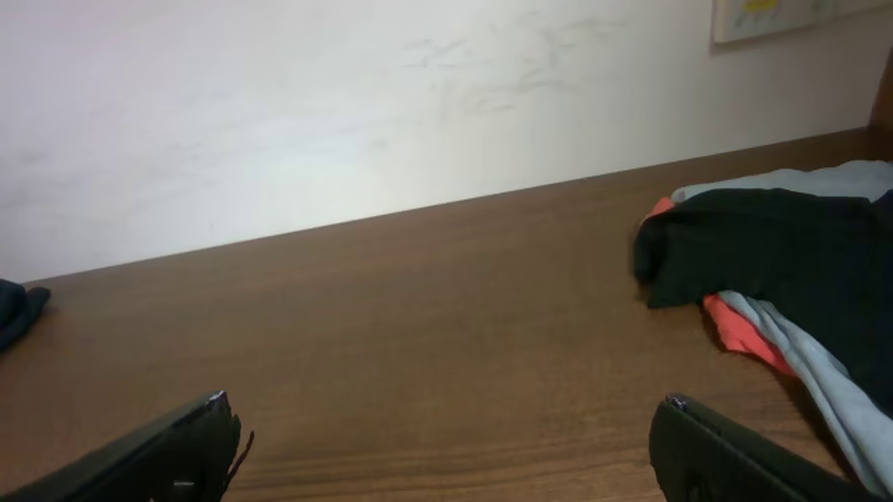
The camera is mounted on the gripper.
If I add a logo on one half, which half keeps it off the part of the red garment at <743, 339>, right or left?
Left
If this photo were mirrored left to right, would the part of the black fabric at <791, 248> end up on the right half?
No
